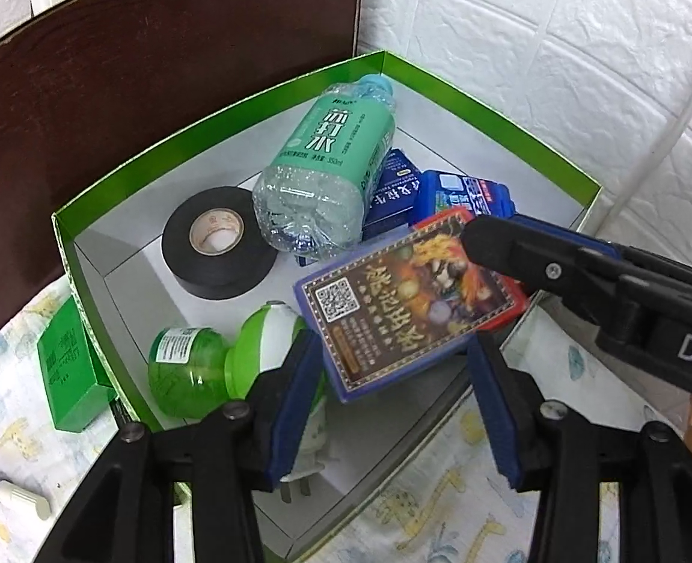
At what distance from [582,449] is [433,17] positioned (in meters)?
0.274

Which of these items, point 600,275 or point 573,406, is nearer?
point 600,275

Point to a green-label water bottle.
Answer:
(327, 166)

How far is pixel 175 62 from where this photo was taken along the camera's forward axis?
167 millimetres

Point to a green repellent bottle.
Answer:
[189, 376]

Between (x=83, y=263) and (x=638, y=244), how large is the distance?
0.362 metres

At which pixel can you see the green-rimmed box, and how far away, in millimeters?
(219,124), 210 millimeters

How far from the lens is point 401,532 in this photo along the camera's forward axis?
15.4 centimetres

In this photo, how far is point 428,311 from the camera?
0.150 metres

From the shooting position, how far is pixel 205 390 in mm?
152

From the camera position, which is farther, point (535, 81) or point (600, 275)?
point (535, 81)

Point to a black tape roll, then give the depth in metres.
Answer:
[216,241], 0.216 metres

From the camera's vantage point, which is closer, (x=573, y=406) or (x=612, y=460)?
(x=612, y=460)

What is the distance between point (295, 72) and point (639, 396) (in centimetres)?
34.2

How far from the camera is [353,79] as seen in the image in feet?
0.860

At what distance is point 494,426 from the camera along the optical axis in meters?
0.082

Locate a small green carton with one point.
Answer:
(65, 370)

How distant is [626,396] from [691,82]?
20.7cm

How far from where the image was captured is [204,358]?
0.501ft

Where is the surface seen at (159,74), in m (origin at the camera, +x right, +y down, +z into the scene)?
(-0.110, -0.111, 0.164)

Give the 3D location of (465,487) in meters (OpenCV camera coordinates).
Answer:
(0.059, 0.111, 0.166)

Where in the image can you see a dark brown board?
[98,82]

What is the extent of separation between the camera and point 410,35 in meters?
0.236
